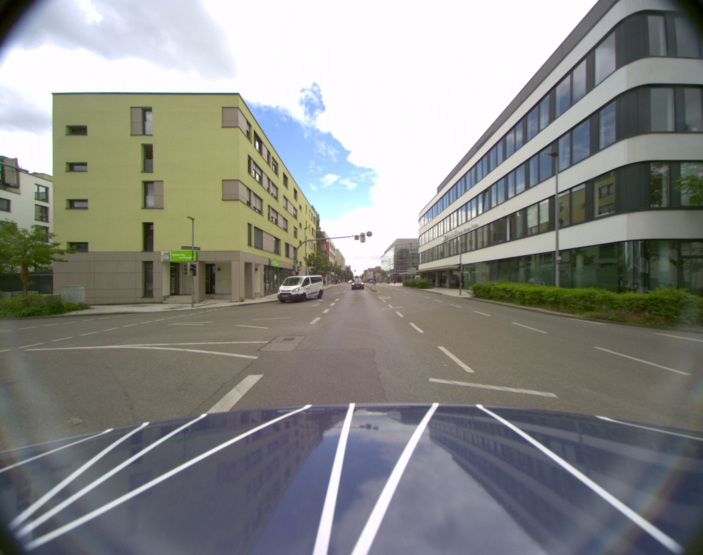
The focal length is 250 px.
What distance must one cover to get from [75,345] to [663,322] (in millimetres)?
18481

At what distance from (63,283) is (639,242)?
3702cm

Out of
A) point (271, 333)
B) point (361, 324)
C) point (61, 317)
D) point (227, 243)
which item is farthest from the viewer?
point (227, 243)

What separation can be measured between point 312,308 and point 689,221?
1917 centimetres

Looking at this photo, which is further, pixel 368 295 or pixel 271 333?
pixel 368 295

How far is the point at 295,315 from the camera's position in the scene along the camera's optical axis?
1189cm

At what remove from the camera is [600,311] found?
10.1m

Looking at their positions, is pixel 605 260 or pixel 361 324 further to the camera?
pixel 605 260

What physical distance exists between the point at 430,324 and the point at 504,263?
65.4 m

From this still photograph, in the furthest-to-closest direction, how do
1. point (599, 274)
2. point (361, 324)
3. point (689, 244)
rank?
point (599, 274) → point (689, 244) → point (361, 324)

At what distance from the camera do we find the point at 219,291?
2248 cm

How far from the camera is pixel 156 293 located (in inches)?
751

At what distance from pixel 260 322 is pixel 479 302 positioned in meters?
15.0

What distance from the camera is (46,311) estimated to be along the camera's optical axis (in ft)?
44.3

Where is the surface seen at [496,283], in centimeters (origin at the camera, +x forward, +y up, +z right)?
(1751, -24, 1021)

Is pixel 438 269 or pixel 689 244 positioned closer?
pixel 689 244

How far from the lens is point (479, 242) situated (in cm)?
2732

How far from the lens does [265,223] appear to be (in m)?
24.5

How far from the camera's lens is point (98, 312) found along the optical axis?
1485 centimetres

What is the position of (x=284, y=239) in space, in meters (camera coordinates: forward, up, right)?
(30.56, 5.04, -8.49)

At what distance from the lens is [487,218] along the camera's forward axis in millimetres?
25032

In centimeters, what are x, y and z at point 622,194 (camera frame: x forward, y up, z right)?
(1241, 429, 1354)

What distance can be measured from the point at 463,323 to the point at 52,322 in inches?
764
